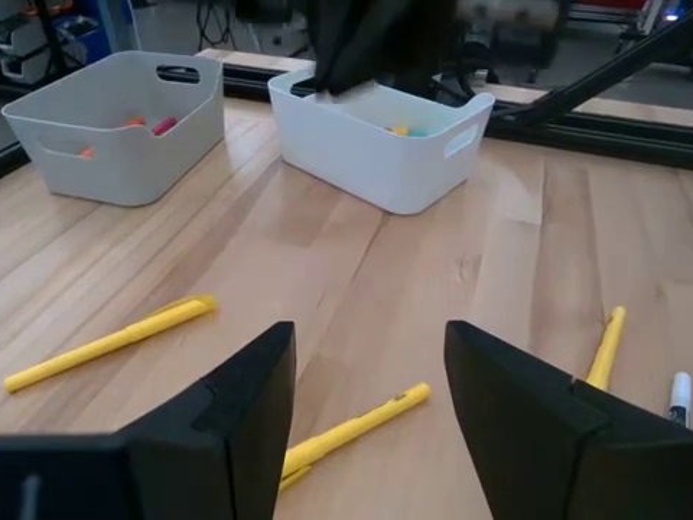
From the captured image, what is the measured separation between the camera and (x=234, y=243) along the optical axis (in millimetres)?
398

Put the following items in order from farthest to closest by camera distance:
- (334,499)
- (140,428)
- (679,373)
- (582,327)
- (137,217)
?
1. (137,217)
2. (582,327)
3. (679,373)
4. (334,499)
5. (140,428)

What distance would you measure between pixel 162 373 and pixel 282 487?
0.111 metres

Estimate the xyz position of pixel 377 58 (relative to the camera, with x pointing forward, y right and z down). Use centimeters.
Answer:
(21.3, 1.4, -9.1)

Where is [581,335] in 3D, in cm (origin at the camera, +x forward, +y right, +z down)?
(33.0, 16.3, 5.3)

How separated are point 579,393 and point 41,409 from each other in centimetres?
30.4

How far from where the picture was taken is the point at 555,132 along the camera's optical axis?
21.32 inches

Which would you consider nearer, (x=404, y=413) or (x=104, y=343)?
(x=404, y=413)

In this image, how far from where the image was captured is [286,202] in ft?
1.469

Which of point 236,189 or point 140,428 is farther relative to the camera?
point 236,189

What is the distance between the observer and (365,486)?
0.243 m

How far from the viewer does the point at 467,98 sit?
0.597 meters

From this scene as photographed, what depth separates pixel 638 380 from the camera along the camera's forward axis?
0.302 m

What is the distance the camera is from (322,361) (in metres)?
0.305

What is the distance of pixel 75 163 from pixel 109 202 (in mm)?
44

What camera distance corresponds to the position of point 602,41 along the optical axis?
3.723 metres

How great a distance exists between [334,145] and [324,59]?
229 millimetres
